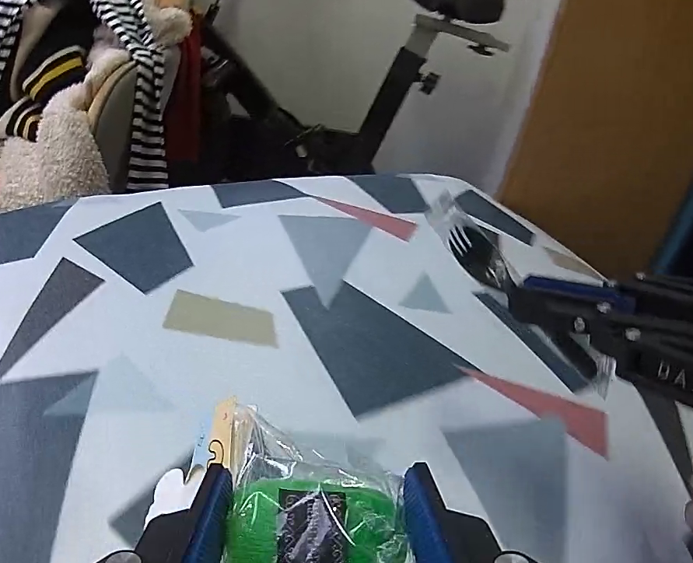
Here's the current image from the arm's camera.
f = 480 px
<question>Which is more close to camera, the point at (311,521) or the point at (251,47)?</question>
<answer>The point at (311,521) is closest.</answer>
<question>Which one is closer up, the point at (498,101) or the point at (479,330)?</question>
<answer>That's the point at (479,330).</answer>
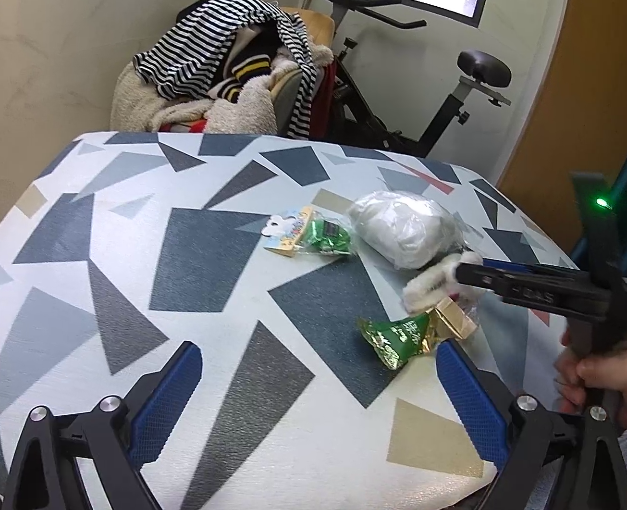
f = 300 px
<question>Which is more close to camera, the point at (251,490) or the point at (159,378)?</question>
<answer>The point at (159,378) is closest.</answer>
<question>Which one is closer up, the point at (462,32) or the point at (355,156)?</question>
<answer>That's the point at (355,156).</answer>
